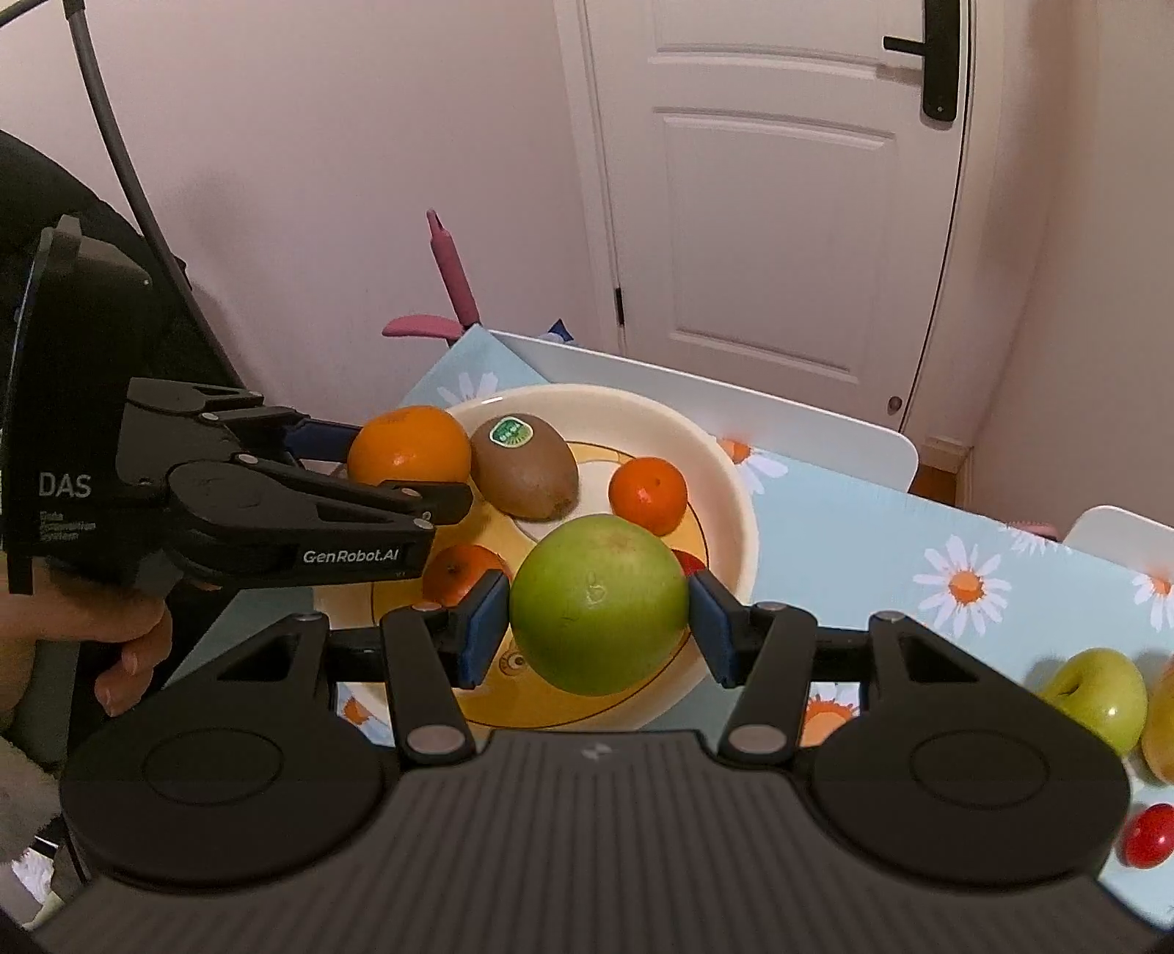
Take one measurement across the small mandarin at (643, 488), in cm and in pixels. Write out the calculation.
Actual size ≈ 3.8 cm
Endpoints: (613, 473), (686, 511)
Size in pixels = √((686 − 613)² + (511 − 473)²) = 82 px
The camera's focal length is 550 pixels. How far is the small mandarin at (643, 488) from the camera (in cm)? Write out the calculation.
Depth = focal length × actual size / size in pixels = 550 × 3.8 / 82 = 25.5 cm
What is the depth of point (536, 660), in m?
0.13
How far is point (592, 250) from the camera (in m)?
1.31
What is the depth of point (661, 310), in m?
1.35
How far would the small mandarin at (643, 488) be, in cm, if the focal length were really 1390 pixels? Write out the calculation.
Depth = focal length × actual size / size in pixels = 1390 × 3.8 / 82 = 64.4 cm
